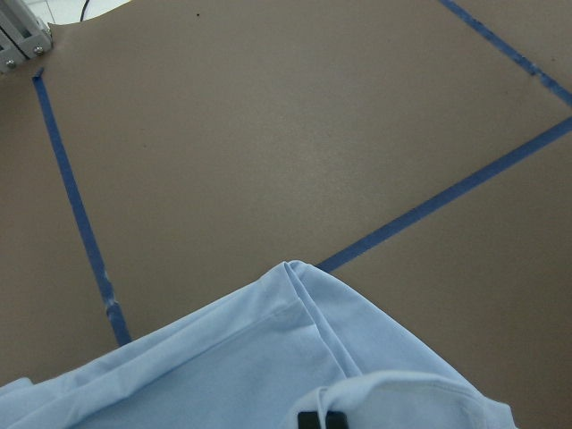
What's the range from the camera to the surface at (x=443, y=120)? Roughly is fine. Looks like 34 cm.
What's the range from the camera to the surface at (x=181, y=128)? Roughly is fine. Looks like 38 cm.
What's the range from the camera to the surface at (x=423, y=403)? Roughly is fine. Looks like 20 cm.
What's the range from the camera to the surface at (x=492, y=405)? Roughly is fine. Looks like 21 cm.
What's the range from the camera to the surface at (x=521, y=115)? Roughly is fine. Looks like 33 cm.
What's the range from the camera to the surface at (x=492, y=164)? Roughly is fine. Looks like 32 cm.
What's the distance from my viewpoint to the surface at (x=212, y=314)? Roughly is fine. The surface at (x=212, y=314) sits about 29 cm away.
